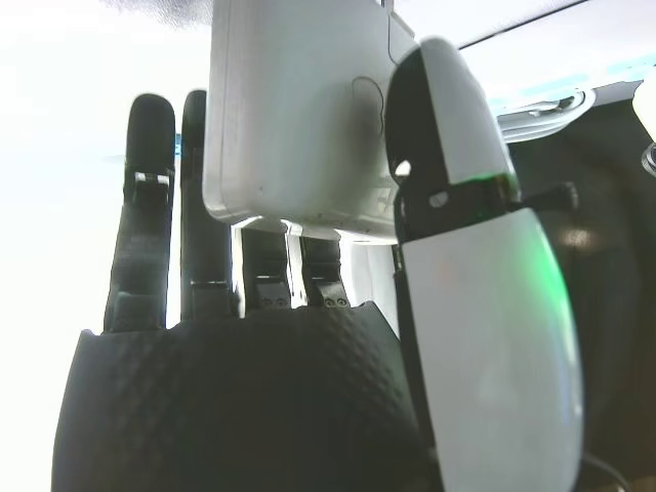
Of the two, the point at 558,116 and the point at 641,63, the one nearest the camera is the point at 641,63.
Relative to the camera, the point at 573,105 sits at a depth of 0.293 meters.
